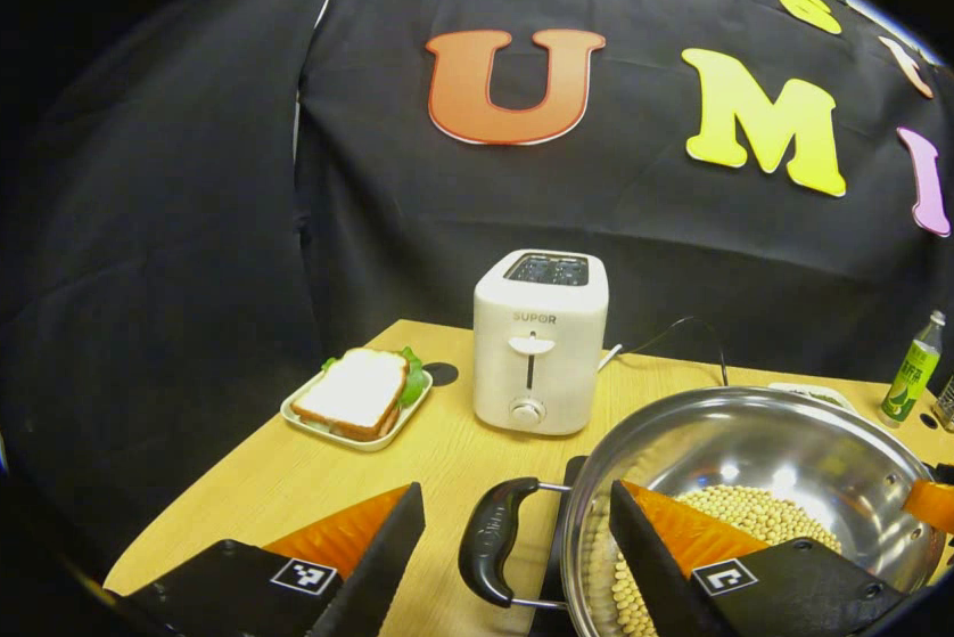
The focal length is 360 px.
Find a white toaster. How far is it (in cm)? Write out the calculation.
Location: (542, 295)
Endpoints: (474, 341), (602, 341)
Span in pixels = 602 - 474 = 128 px
True span ≈ 11.1 cm
Depth = focal length × true span / span in pixels = 360 × 11.1 / 128 = 31.2 cm
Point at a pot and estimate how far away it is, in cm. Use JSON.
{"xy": [729, 435], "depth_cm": 22.8}
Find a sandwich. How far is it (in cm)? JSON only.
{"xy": [354, 401], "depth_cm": 31.5}
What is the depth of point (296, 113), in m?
0.446
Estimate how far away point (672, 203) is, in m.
0.517
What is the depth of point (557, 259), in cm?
42.4
